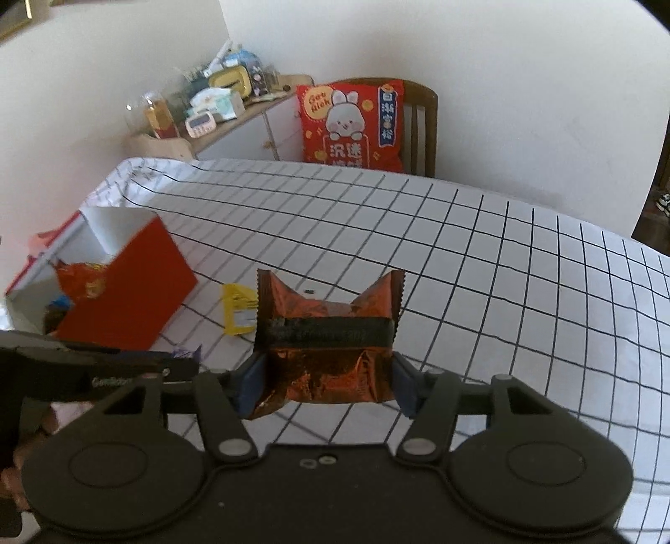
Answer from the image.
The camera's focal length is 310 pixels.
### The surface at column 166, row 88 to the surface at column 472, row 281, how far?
About 36.3 inches apart.

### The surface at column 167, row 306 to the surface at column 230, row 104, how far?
About 26.6 inches apart.

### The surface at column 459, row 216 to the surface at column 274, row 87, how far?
About 36.7 inches apart.

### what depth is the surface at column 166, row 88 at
Maybe 26.8 inches.

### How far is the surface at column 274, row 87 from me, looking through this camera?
Depth: 37.4 inches.

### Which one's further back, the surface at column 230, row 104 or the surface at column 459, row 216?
The surface at column 230, row 104 is further.

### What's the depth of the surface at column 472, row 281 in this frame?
Around 11.5 inches.

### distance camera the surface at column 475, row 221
Depth: 13.7 inches.

